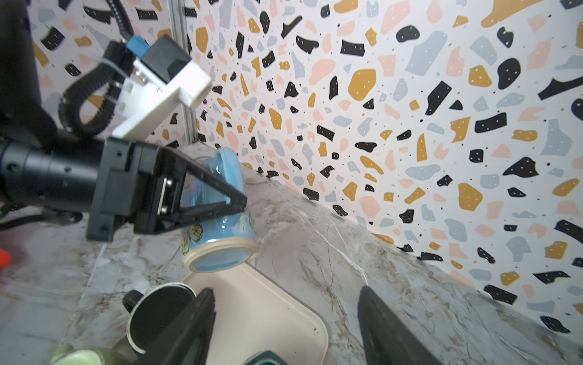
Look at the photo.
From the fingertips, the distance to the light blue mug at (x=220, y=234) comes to 131 millimeters.
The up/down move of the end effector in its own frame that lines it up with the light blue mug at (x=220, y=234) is 51 millimeters down.
